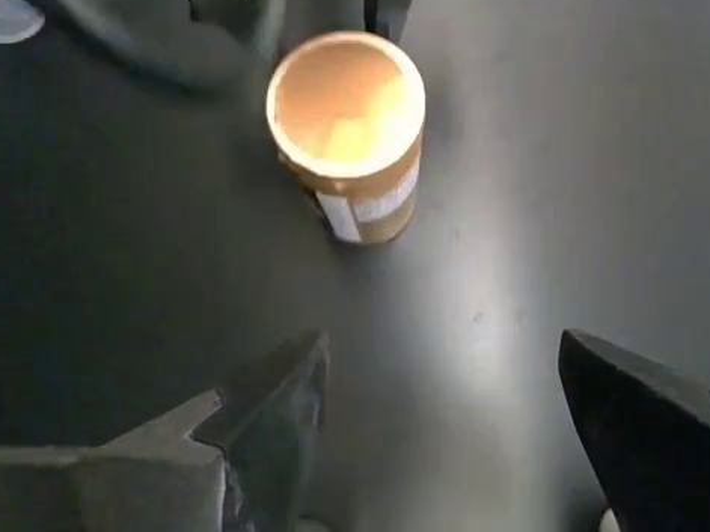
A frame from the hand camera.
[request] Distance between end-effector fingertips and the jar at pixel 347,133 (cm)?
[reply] 10.9cm
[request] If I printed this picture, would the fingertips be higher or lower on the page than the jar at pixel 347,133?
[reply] lower
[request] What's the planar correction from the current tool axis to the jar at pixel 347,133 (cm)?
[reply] left 3.2cm, up 3.6cm
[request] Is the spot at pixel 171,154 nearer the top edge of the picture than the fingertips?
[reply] yes
